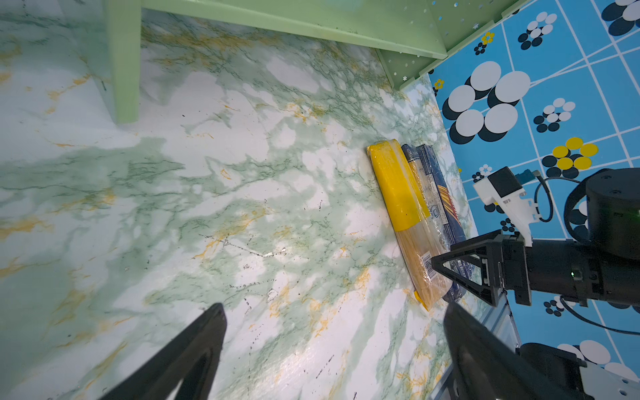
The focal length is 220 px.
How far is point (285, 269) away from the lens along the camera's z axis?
0.238 metres

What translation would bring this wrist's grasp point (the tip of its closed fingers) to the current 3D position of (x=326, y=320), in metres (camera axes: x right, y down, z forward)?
(-0.004, 0.090, 0.159)

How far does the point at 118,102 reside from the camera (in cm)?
14.8

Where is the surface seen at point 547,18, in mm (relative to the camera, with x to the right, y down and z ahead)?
(551, -403, 565)

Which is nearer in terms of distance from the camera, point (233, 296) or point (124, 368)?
point (124, 368)

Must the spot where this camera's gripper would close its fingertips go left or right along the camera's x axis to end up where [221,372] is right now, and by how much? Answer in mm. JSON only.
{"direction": "left", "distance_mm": 88}

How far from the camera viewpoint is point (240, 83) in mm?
259

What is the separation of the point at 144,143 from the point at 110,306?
11.5 cm

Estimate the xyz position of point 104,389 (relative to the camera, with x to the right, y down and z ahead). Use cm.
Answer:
(-14.1, 11.7, 14.0)

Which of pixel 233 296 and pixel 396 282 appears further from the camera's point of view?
pixel 396 282

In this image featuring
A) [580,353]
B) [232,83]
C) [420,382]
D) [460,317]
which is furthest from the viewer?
[580,353]

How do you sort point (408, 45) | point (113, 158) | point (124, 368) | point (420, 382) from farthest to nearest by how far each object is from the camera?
1. point (420, 382)
2. point (408, 45)
3. point (113, 158)
4. point (124, 368)

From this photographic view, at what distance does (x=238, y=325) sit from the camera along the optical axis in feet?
0.642

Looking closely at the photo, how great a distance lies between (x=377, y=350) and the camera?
0.291m

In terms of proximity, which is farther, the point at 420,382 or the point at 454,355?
the point at 420,382

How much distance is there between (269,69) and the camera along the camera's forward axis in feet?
0.968

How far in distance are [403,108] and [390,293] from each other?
1.300 feet

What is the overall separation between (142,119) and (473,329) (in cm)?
25.5

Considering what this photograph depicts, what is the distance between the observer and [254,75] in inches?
10.84

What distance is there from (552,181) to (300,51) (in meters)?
0.678

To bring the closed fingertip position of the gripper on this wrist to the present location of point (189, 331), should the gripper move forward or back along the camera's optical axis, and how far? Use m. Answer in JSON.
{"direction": "back", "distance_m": 0.019}

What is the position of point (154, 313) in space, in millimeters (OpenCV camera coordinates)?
(-128, 85, 163)

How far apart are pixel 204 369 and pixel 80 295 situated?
0.413 feet

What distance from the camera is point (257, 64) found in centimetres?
28.3

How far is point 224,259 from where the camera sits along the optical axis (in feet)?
0.663

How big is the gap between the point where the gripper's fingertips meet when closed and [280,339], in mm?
156

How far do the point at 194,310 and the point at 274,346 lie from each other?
0.081 meters
